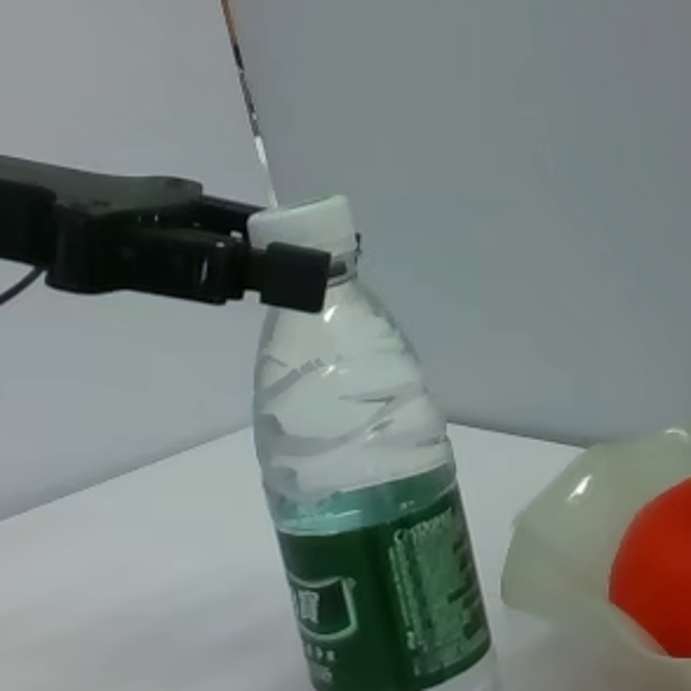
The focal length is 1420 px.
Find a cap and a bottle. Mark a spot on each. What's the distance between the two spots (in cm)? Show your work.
Cap: pixel (320, 224), depth: about 42.9 cm
Bottle: pixel (353, 438), depth: about 42.3 cm
Difference across the image: about 6.5 cm
Depth difference = 42.9 - 42.3 = 0.6 cm
Distance = sqrt(difference across the image^2 + depth difference^2) = sqrt(6.5^2 + 0.6^2) = 6.5 cm
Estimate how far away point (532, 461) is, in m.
0.743
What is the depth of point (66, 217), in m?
0.423
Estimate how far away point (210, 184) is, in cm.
93.5
